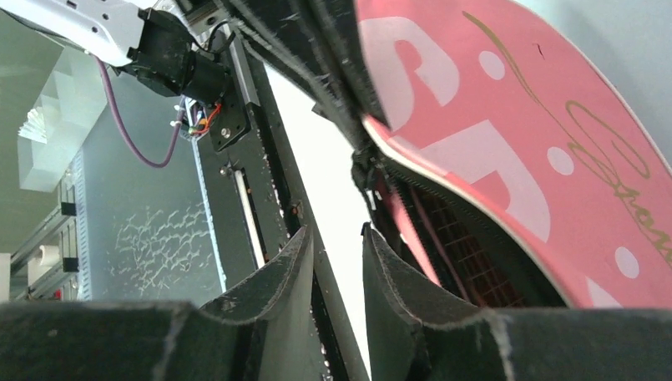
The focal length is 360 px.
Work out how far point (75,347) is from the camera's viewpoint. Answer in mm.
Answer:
31 millimetres
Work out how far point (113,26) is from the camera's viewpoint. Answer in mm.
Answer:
390 millimetres
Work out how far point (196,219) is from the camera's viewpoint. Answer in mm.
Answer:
528 millimetres
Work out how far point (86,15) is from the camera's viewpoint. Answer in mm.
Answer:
370 millimetres
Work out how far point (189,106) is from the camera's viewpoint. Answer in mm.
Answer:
594 millimetres
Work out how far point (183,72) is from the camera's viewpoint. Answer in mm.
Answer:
465 millimetres
